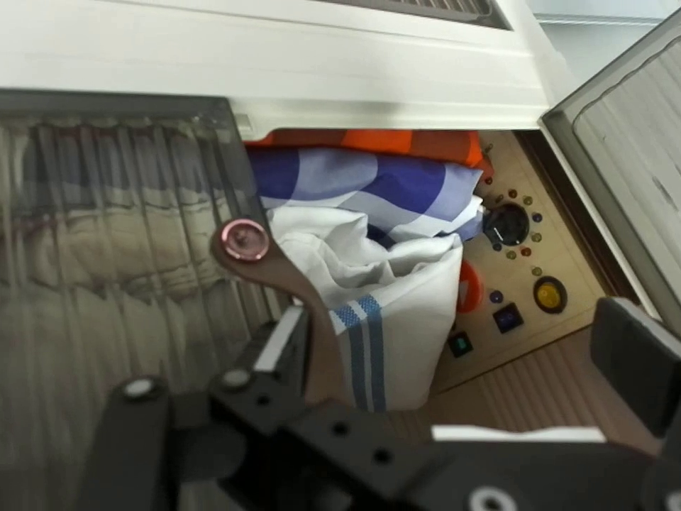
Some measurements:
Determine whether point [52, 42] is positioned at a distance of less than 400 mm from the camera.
Yes.

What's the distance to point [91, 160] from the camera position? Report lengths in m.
Around 0.170 m.

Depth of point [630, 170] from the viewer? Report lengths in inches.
Looks like 10.2 in.

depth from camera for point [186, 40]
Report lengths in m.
Point [186, 40] sits about 0.201 m away.

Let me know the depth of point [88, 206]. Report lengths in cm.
Approximately 16.4 cm.

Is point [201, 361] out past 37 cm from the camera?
No.

